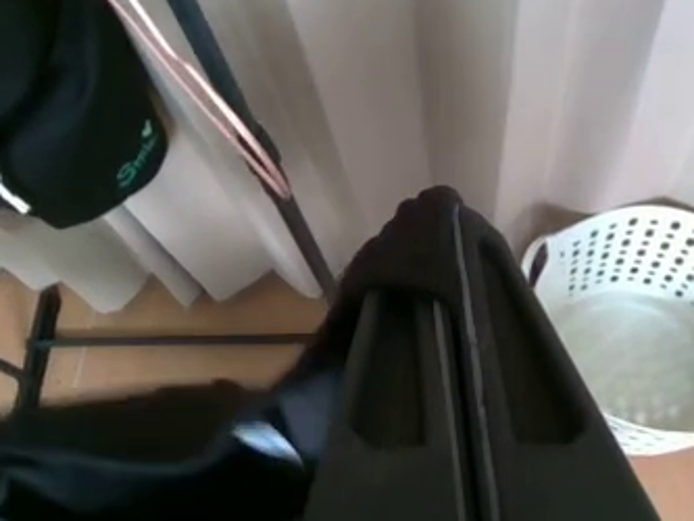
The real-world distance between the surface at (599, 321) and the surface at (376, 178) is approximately sixty-two centimetres.
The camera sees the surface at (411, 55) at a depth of eighty-eight centimetres.
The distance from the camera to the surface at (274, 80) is ninety-five centimetres.
